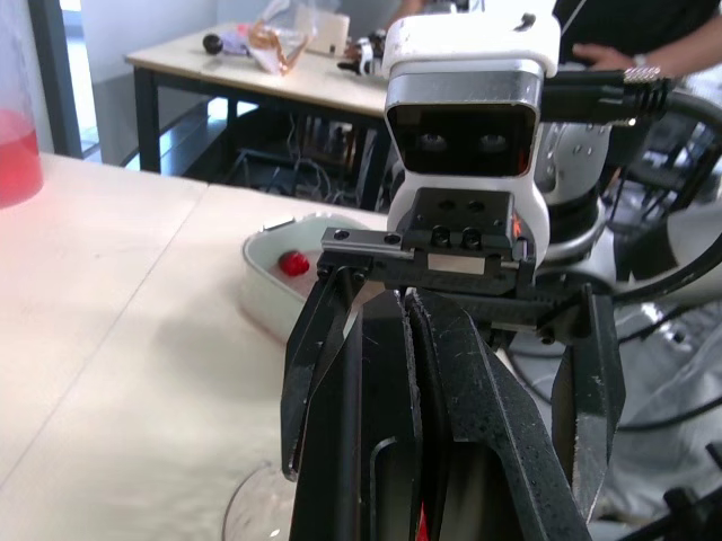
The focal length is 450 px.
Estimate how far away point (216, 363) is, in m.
0.385
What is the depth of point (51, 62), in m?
0.957
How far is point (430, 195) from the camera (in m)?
0.151
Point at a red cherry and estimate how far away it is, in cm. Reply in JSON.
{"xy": [295, 264], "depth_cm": 46.1}
